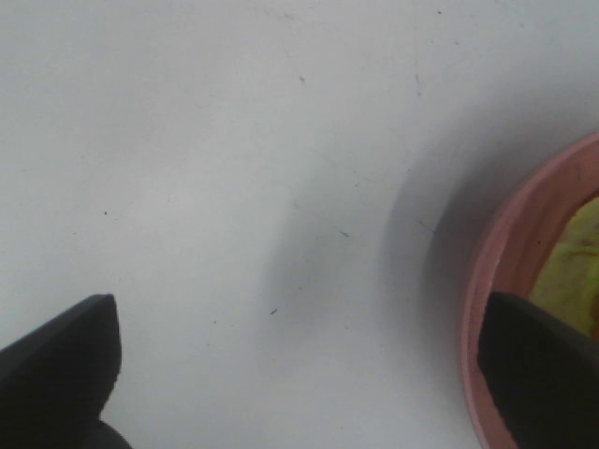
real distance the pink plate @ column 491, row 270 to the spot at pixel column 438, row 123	77 millimetres
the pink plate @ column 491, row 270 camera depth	229 millimetres
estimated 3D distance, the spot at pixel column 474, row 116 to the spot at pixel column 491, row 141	16 millimetres
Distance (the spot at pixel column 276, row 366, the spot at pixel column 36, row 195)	152 millimetres
